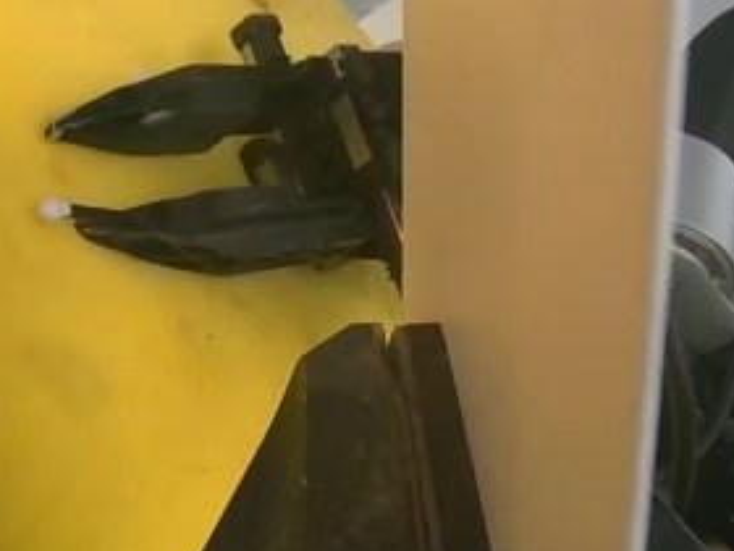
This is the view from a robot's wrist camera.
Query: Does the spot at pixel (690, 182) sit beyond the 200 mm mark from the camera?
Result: yes
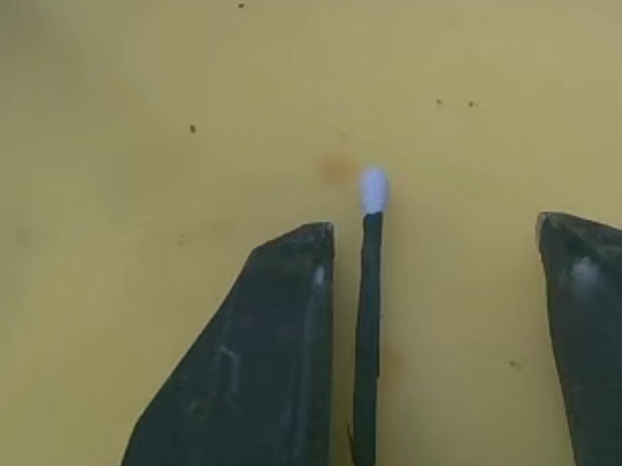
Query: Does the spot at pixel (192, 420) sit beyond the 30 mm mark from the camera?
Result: yes
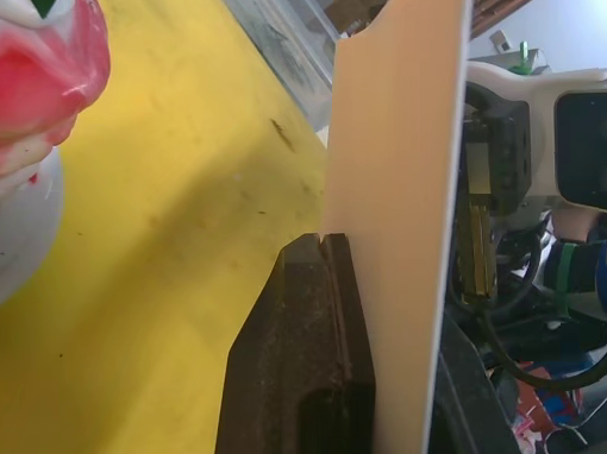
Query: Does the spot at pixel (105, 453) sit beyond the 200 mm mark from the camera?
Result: no
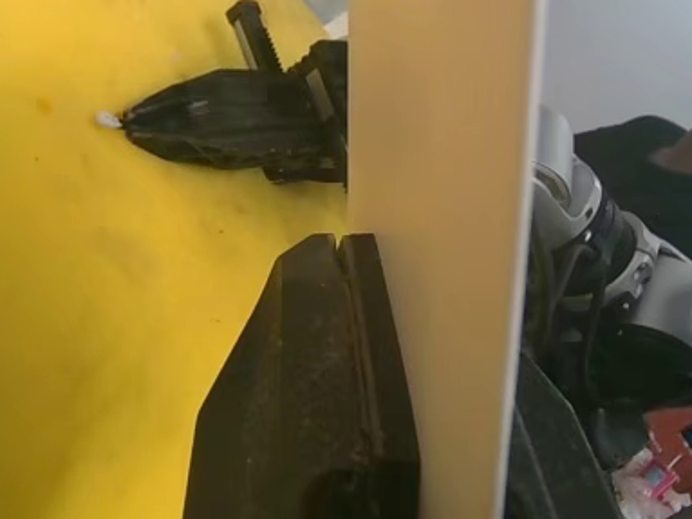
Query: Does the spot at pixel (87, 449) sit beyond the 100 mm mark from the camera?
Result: yes
